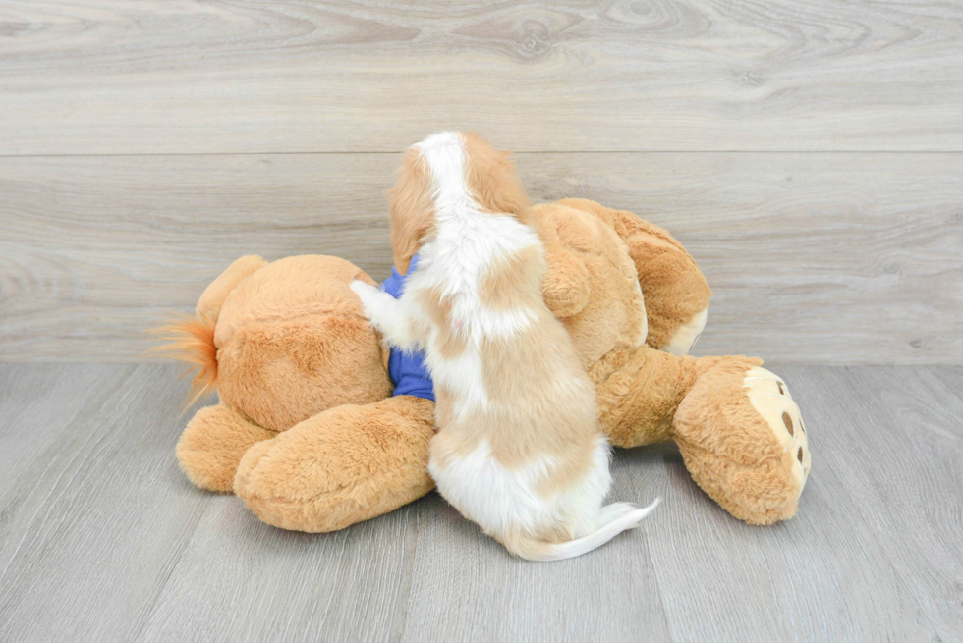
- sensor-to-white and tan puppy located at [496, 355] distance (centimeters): 60.1
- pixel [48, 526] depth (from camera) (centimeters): 67.9
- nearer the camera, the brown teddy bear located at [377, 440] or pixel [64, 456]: brown teddy bear located at [377, 440]
